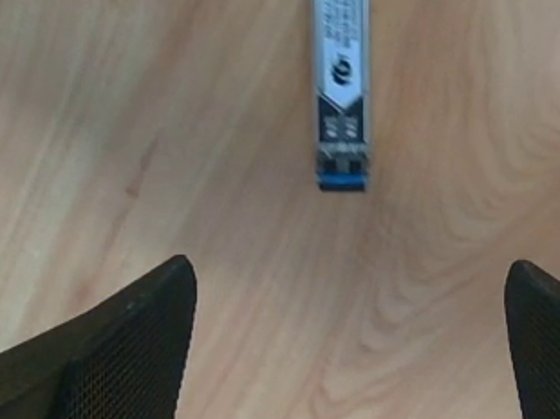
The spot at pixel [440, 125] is 0 inches above the work surface.
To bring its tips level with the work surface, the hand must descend 2 inches.
